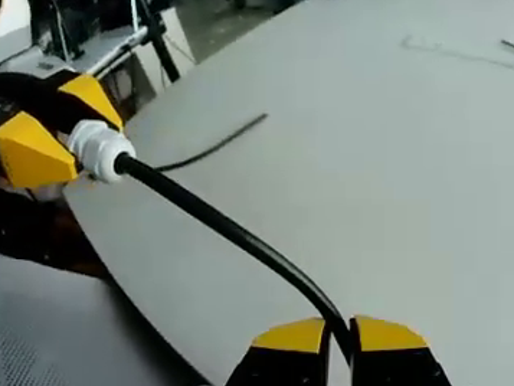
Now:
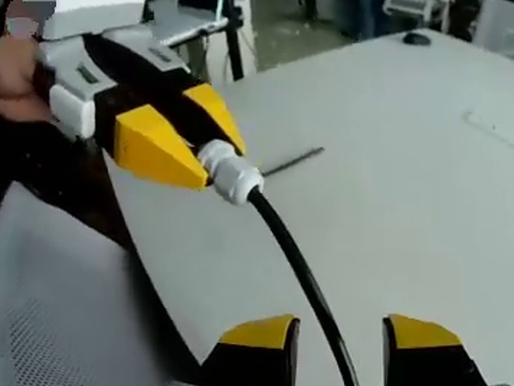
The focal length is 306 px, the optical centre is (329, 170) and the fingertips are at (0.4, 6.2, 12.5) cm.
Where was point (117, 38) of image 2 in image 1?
[9, 67]
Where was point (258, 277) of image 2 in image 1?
[227, 263]
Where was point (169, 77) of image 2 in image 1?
[50, 82]
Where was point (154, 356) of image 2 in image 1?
[157, 377]
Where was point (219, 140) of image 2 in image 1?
[87, 120]
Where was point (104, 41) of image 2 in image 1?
out of view
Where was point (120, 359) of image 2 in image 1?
out of view
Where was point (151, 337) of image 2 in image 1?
[150, 359]
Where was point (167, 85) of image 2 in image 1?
[46, 89]
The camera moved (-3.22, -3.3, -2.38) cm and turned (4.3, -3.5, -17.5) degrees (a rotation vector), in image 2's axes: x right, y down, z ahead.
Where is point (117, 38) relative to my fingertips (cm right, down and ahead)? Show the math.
Same point in image 1: (9, 67)
Lens distortion: too large to triangulate
Depth ≈ 14.7 cm
Right of the camera ≈ -13.6 cm
Down from the camera ≈ -8.5 cm
Offset = (right, down, depth) - fingertips = (-13.6, -8.5, 14.7) - (0.4, 6.2, 12.5) = (-14.0, -14.7, 2.2) cm
Is that point where the fingertips would close? no
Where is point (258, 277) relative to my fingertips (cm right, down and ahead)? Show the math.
Same point in image 1: (227, 263)
Lens distortion: too large to triangulate
Depth ≈ 29.9 cm
Right of the camera ≈ -7.4 cm
Down from the camera ≈ 11.1 cm
Offset = (right, down, depth) - fingertips = (-7.4, 11.1, 29.9) - (0.4, 6.2, 12.5) = (-7.8, 4.9, 17.4) cm
Is that point where the fingertips would close? no
